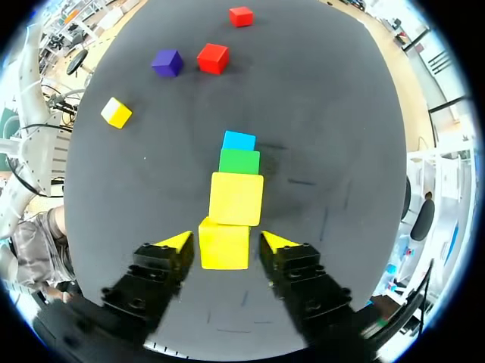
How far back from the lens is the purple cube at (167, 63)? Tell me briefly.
Measured from the camera, the purple cube at (167, 63) is 15.5 cm away.
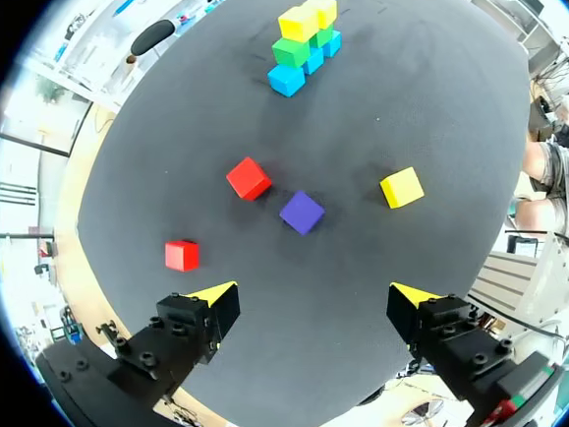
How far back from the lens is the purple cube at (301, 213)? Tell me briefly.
Measured from the camera, the purple cube at (301, 213) is 18.4 cm away.
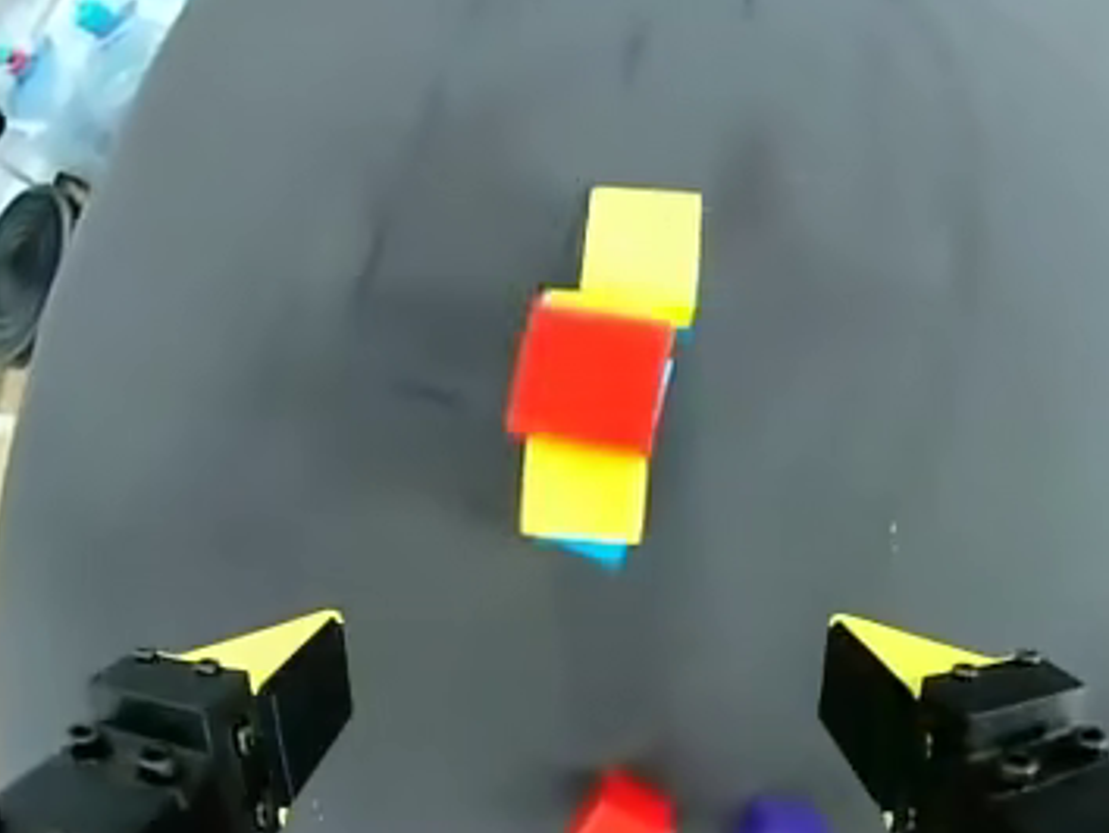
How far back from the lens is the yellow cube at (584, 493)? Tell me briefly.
Measured from the camera, the yellow cube at (584, 493) is 16.2 cm away.
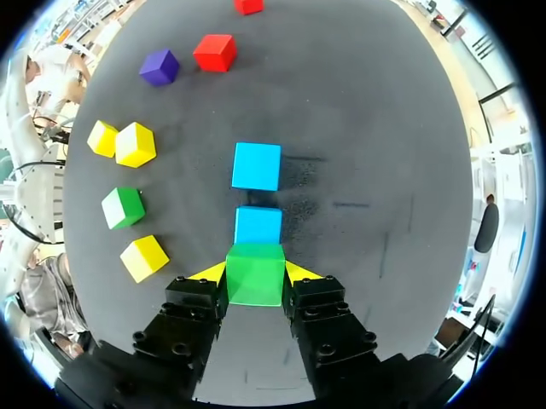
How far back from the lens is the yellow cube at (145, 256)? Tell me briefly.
Measured from the camera, the yellow cube at (145, 256) is 12.1 cm away.
